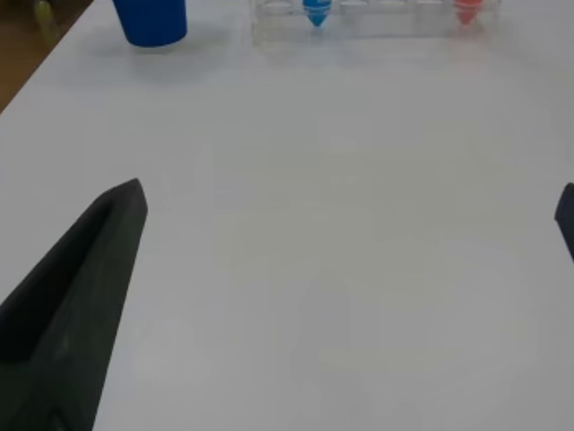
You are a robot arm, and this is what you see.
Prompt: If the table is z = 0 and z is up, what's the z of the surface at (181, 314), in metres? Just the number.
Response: 0.000

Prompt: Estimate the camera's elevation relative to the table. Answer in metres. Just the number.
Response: 0.222

